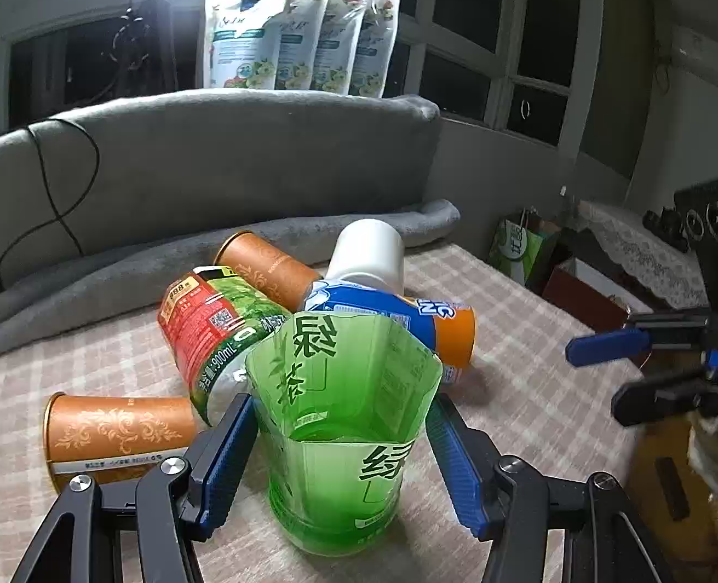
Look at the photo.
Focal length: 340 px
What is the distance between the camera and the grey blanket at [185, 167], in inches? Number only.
11.1
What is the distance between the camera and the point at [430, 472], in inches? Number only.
7.4
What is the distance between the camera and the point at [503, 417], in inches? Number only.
9.0
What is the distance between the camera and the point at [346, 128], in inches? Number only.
14.7
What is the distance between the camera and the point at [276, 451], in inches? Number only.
3.5
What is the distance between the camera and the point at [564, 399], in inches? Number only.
9.9
